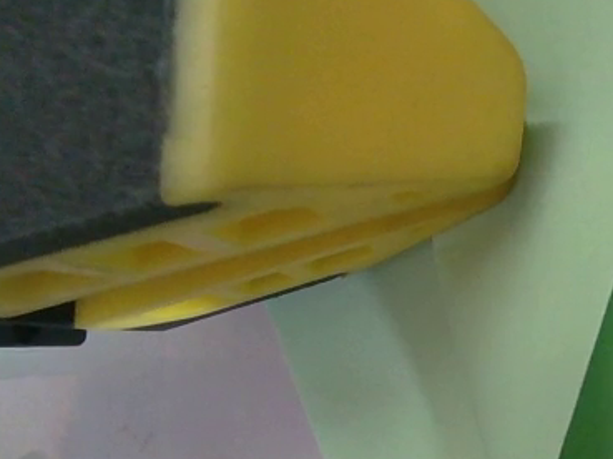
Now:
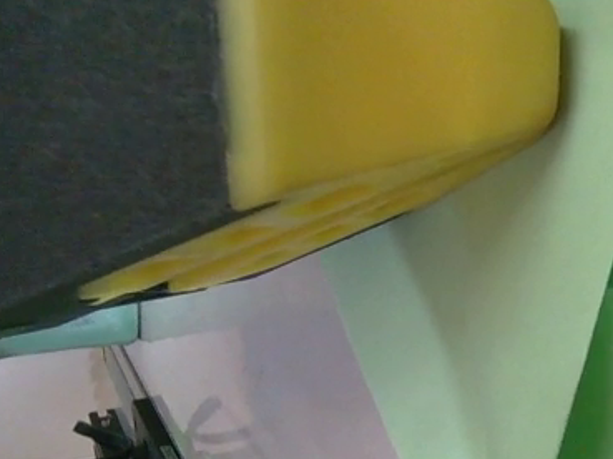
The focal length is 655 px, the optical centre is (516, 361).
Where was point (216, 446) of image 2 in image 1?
out of view
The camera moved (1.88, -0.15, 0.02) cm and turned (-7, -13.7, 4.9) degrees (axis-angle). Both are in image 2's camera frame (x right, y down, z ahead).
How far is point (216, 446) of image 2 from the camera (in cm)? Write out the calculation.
Same point in image 1: out of view, so can't triangulate
Depth by eye ~ 28.6 cm
